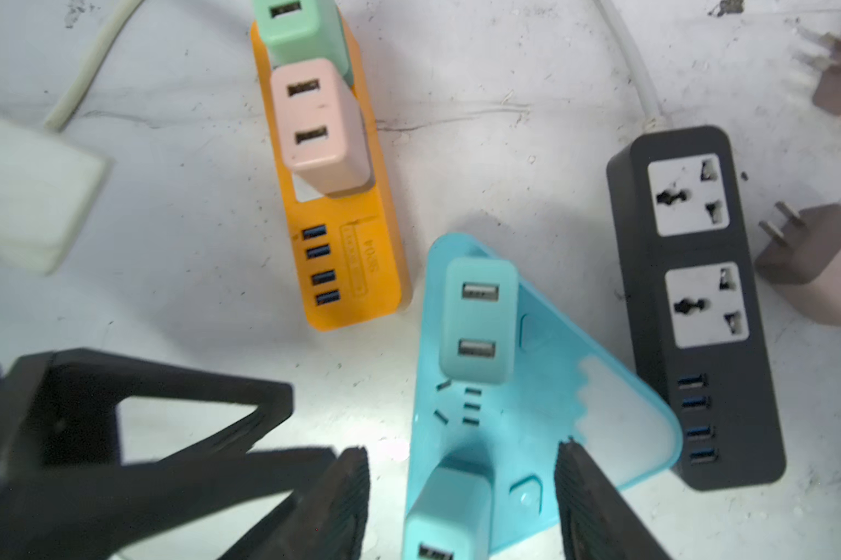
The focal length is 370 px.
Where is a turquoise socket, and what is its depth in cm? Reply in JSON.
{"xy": [481, 296], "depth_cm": 12.7}
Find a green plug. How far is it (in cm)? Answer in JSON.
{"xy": [298, 18], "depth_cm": 14.4}
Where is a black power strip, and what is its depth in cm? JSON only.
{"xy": [700, 353], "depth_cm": 17.3}
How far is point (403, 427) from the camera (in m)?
0.205
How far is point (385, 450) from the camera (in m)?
0.204
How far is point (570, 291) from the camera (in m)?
0.207
